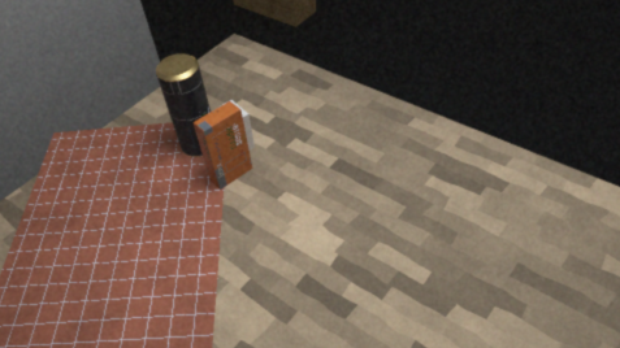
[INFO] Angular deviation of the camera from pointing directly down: 44 degrees
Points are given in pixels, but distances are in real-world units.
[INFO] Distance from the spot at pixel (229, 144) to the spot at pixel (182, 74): 9.9 cm
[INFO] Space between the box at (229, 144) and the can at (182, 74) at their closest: 4.1 cm
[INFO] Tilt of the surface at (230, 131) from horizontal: 90 degrees
